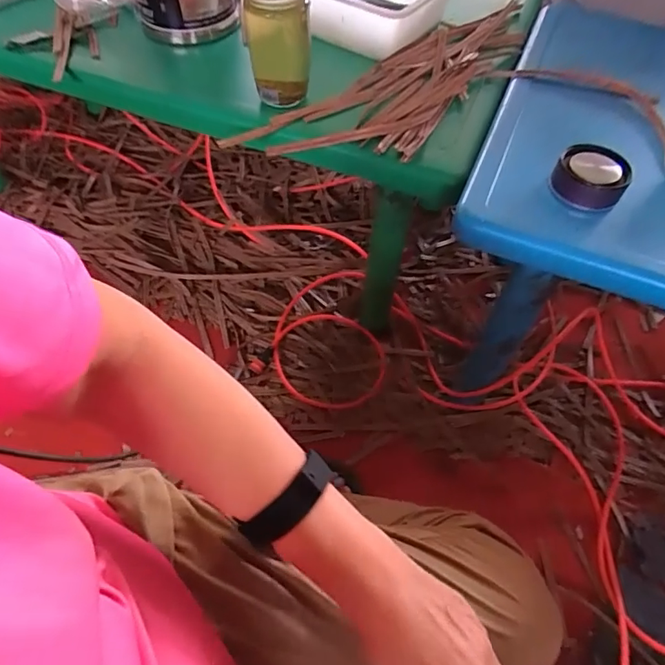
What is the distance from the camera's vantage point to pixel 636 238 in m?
0.533

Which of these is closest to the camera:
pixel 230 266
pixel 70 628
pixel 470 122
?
pixel 70 628

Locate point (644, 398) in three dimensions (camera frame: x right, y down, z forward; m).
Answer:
(0.614, 0.129, 0.974)

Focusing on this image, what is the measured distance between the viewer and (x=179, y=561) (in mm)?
364

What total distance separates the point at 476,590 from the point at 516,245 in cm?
34.1

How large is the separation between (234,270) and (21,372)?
891 millimetres

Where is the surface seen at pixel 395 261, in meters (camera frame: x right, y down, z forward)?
(0.113, -0.128, 0.884)

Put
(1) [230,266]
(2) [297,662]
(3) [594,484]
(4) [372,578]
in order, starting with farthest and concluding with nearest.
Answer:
(1) [230,266] → (3) [594,484] → (2) [297,662] → (4) [372,578]

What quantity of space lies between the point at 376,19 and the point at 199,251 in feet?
2.045

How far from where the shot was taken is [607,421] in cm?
93.5

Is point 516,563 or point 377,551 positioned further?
point 516,563

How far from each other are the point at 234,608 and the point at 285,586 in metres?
0.039

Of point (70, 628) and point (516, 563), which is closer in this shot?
point (70, 628)

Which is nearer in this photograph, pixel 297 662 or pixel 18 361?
pixel 18 361

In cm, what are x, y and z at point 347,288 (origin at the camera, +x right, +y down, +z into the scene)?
(3.3, -9.6, 107.7)

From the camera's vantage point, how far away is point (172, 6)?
0.689 meters

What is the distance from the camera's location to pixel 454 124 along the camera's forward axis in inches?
25.73

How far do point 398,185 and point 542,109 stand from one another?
0.713 ft

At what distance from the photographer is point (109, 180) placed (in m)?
1.194

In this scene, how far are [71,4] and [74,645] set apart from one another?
2.835 feet

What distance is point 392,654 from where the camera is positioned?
0.299 meters

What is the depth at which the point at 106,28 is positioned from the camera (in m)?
0.743

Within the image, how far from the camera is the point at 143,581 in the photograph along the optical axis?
12.47 inches
